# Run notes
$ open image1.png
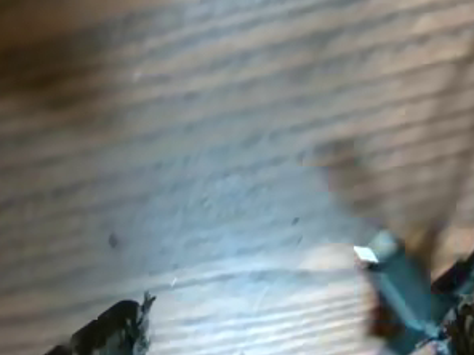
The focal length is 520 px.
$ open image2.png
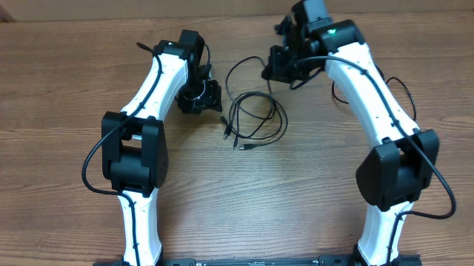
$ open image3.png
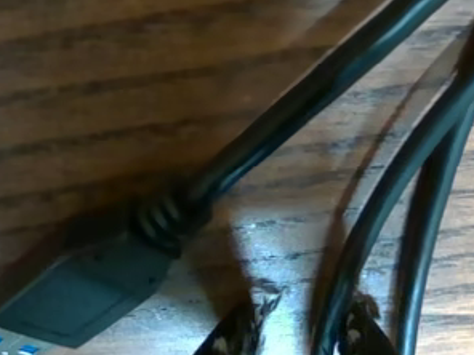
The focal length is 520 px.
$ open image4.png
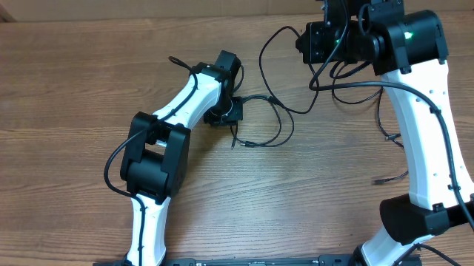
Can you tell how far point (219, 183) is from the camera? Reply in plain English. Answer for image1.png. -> 13.2 cm, roughly.
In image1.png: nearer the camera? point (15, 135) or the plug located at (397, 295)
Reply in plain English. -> Point (15, 135) is closer.
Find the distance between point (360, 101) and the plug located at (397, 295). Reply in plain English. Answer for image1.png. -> It comes to 6.5 cm.
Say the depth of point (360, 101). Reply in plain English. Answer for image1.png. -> 12.5 cm, roughly.
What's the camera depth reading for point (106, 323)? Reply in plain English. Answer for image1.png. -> Approximately 8.7 cm.
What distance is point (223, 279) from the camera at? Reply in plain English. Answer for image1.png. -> Depth: 14.8 cm.
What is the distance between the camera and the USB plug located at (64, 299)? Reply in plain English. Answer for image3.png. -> The camera is 8.8 cm from the USB plug located at (64, 299).
